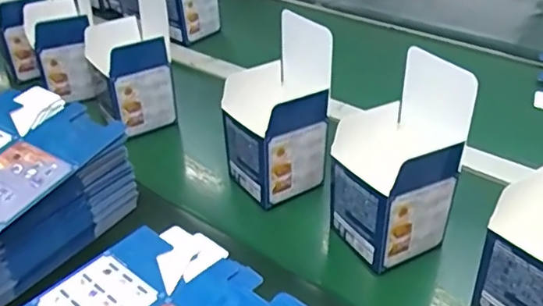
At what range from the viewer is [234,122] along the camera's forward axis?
23.25 inches

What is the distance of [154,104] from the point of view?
2.287ft

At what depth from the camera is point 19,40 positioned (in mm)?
784

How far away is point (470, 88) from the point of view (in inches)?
17.63

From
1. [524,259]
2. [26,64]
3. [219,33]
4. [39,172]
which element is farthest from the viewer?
[219,33]

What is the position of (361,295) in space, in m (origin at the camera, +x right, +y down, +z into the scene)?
(0.089, 0.141, 0.547)

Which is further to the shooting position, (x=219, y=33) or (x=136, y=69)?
(x=219, y=33)

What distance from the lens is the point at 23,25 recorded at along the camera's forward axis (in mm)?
757

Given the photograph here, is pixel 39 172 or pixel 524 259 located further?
pixel 39 172

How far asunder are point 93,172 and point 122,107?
0.517 feet

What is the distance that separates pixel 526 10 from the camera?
962mm

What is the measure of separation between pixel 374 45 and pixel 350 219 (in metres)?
0.391

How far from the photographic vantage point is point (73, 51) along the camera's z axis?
2.447ft

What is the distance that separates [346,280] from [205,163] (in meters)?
0.499

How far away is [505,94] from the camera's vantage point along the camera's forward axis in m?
0.741

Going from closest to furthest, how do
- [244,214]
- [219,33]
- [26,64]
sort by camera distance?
[244,214] < [26,64] < [219,33]

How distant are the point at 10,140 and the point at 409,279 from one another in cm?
41.2

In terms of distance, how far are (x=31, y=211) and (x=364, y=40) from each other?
0.539 metres

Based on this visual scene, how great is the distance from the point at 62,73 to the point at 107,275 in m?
0.392

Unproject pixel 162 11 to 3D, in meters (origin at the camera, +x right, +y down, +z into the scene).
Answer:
(-0.130, -0.169, 0.660)

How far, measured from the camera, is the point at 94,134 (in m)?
0.548

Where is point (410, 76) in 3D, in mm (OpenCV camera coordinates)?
(128, -70, 510)

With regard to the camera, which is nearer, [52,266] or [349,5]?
[52,266]
